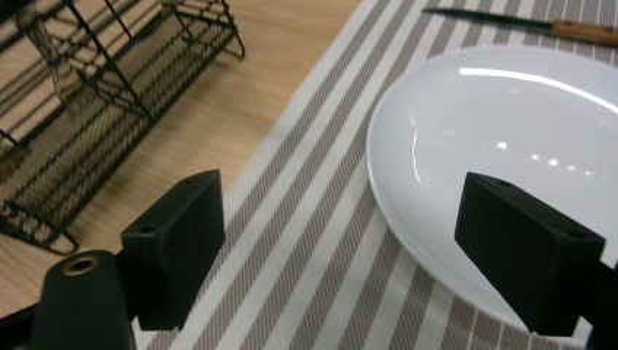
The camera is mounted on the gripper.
Q: Where in the image do you see the placemat, and how far from the camera (in cm)?
A: (x=328, y=241), 19.0 cm
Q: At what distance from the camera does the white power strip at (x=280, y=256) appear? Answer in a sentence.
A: I can't find the white power strip in this picture.
